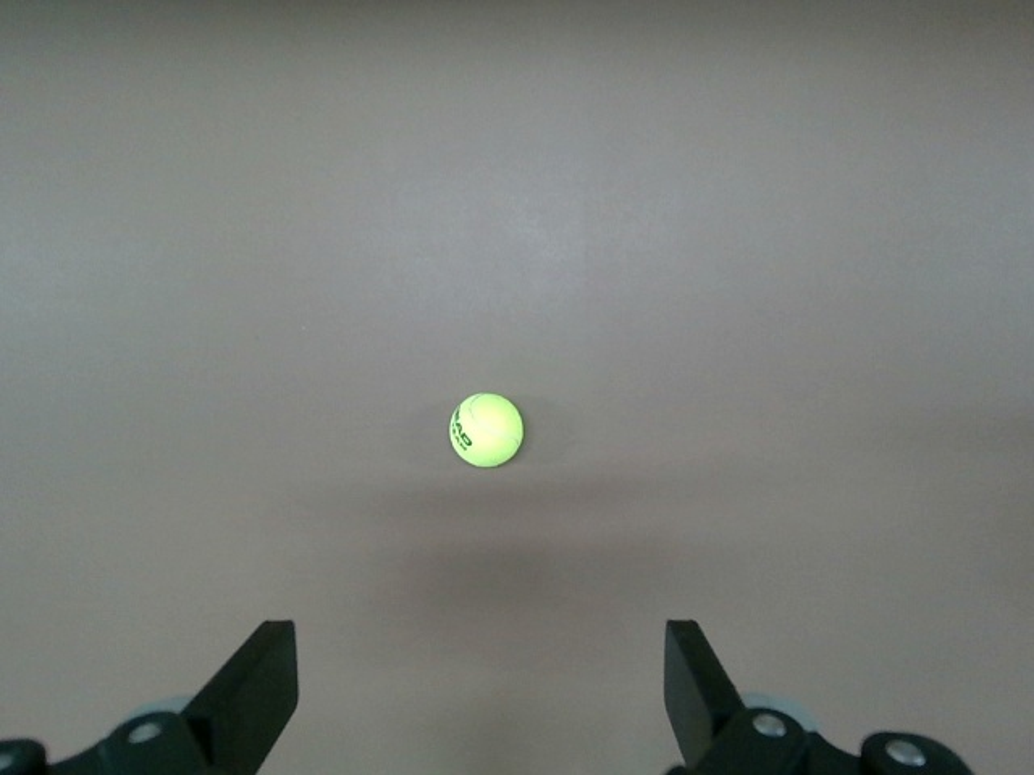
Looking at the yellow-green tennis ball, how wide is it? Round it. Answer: 6 centimetres.
